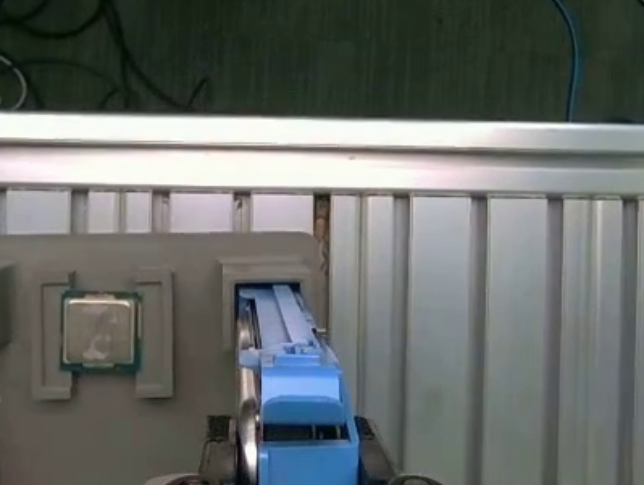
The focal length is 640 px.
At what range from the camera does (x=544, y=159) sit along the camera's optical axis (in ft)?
1.097

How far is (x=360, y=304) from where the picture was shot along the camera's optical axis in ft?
1.077

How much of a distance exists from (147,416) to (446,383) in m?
0.150

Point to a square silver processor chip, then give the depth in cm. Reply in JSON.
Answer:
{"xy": [99, 333], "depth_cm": 28.9}

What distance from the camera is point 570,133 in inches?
13.13

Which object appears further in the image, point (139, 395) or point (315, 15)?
point (315, 15)

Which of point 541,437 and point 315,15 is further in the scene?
point 315,15

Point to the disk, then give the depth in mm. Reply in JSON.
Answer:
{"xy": [296, 395], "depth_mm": 140}

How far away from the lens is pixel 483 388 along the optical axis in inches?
13.34

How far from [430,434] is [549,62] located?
1047 millimetres

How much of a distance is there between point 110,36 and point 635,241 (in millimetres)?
996

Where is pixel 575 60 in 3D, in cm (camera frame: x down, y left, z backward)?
(-34.3, -47.4, -122.0)

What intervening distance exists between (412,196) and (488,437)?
0.422ft

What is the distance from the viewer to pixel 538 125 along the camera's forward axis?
1.087 feet

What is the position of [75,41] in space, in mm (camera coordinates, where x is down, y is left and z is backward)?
(-361, 444, -1088)

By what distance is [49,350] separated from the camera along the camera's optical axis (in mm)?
290

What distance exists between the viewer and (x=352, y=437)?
0.445 feet

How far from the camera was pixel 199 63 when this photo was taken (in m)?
1.120
